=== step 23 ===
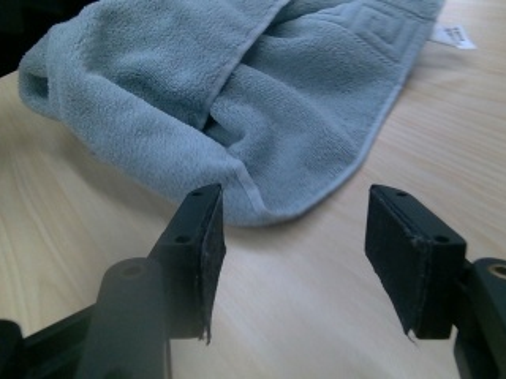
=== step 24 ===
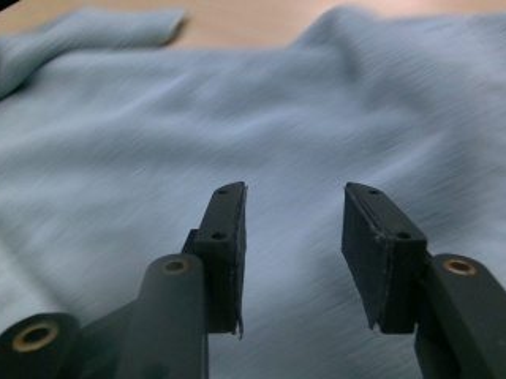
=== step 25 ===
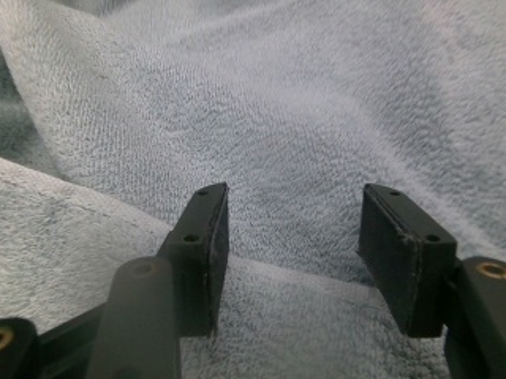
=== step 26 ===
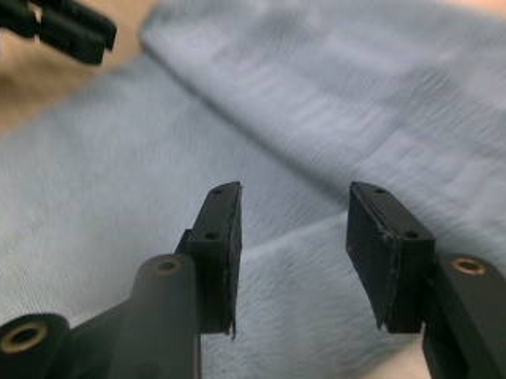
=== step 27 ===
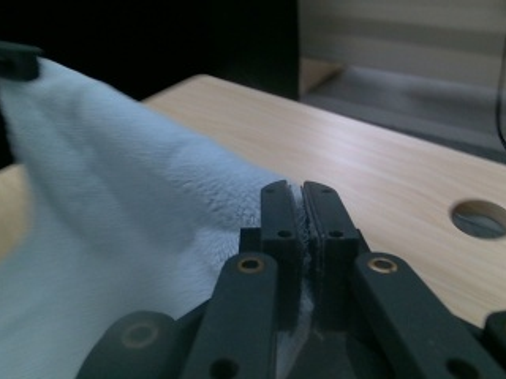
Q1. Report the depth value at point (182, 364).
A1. approximately 5 cm

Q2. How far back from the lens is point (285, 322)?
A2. approximately 8 cm

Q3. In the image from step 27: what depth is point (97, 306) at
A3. approximately 29 cm

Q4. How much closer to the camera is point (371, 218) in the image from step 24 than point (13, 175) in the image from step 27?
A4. 44 cm

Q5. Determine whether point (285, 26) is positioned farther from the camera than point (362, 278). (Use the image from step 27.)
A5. yes

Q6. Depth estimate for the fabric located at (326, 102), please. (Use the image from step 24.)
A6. approximately 24 cm

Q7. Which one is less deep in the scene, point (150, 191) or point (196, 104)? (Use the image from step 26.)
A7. point (150, 191)

